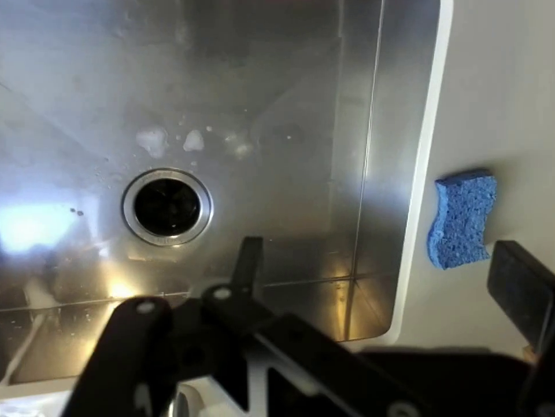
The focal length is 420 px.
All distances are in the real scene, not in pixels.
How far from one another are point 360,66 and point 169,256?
373 mm

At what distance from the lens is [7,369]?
1.681 ft

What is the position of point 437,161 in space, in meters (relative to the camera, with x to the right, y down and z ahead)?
(0.167, -0.049, 0.436)

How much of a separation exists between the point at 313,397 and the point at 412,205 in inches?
16.12

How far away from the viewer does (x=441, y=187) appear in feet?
1.420

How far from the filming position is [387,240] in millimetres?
581

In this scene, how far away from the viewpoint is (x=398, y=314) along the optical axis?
1.689 feet

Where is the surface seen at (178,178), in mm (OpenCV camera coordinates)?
(-132, -41, 575)

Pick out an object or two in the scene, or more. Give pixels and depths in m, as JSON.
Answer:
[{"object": "blue sponge", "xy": [464, 220], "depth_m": 0.443}, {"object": "sink", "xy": [269, 69], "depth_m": 0.540}]

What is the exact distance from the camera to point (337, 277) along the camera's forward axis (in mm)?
690

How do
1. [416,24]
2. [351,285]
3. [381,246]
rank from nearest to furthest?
[416,24] < [381,246] < [351,285]

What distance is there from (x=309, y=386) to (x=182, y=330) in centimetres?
4.4

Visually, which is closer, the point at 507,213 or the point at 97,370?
the point at 97,370

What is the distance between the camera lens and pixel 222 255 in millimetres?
633

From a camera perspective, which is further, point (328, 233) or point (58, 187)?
point (328, 233)

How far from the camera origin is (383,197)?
58.8 cm

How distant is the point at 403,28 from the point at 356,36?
0.073 meters

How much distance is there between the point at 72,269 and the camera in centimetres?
59.7
